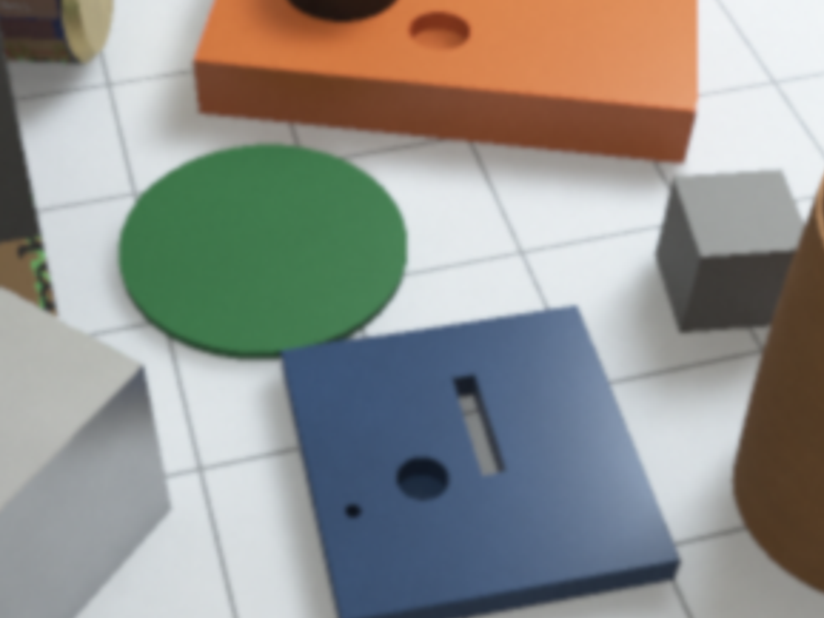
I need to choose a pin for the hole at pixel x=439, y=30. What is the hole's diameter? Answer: 21 millimeters
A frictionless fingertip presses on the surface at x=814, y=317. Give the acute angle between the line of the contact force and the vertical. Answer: 90 deg
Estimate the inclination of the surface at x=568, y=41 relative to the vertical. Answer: 90 deg
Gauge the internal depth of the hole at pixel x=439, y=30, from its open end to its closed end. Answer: 7 millimeters
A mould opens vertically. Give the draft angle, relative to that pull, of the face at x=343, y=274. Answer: 90 deg
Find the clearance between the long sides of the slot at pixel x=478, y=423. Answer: 7 millimeters
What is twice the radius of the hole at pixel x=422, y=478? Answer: 14 millimeters
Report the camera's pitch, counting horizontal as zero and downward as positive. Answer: 48 deg
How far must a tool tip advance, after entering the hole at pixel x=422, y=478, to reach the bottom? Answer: 9 millimeters
